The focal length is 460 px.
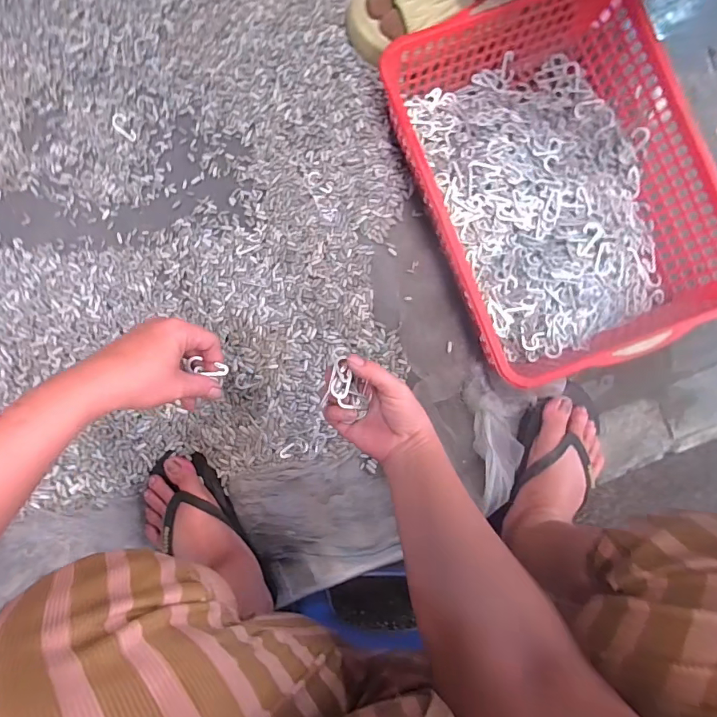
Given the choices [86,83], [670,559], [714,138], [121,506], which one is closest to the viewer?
[670,559]

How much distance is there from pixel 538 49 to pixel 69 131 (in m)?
0.604

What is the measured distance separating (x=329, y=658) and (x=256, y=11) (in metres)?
0.726

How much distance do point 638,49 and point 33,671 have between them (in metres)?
0.754

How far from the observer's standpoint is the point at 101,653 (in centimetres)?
19.8

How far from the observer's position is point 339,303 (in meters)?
0.576

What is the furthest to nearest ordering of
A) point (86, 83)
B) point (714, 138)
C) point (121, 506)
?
point (714, 138) > point (86, 83) > point (121, 506)

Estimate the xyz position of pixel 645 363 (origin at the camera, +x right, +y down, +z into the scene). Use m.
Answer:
(0.350, 0.008, 0.613)

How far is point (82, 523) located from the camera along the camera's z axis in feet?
1.671

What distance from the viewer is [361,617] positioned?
67.5cm

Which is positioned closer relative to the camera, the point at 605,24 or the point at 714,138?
the point at 605,24

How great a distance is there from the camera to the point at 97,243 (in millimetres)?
565

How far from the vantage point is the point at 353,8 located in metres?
0.566

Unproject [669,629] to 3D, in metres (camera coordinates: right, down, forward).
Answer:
(0.162, 0.144, 0.256)

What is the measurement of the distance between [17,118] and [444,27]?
540 mm

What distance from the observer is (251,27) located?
23.16 inches

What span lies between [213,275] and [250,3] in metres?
0.355

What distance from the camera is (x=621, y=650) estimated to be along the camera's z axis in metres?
0.273

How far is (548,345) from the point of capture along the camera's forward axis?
0.563 meters

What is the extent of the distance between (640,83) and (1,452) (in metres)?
0.712

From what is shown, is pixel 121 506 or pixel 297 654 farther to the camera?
pixel 121 506

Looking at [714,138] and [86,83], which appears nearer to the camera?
[86,83]

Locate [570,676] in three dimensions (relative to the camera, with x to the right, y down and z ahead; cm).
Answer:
(11.6, 17.7, 26.2)
